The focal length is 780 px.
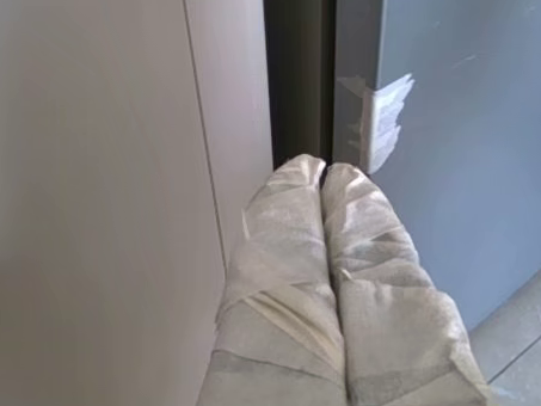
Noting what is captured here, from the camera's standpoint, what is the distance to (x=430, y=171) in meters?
0.746

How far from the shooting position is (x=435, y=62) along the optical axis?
2.053ft

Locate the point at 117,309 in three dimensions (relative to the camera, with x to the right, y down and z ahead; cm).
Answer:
(-13.6, 9.4, 69.1)

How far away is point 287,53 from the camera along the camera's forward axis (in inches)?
25.48

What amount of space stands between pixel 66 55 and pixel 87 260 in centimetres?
19.2

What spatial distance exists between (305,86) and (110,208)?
191 mm

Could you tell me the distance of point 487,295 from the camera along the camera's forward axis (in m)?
1.141

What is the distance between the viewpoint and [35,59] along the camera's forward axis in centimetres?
47.0

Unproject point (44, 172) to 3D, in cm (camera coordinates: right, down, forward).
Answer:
(-15.4, -2.1, 53.2)

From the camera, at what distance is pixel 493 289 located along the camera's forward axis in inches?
44.62

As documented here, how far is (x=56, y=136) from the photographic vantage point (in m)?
0.519

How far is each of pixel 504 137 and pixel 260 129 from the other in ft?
0.929

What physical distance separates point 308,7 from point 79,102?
192 mm

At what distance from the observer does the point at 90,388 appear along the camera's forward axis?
737mm

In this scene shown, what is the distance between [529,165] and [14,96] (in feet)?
2.076

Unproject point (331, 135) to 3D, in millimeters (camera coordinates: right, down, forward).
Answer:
(51, -58, 685)

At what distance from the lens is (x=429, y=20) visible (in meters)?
0.584

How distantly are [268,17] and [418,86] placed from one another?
0.131 meters
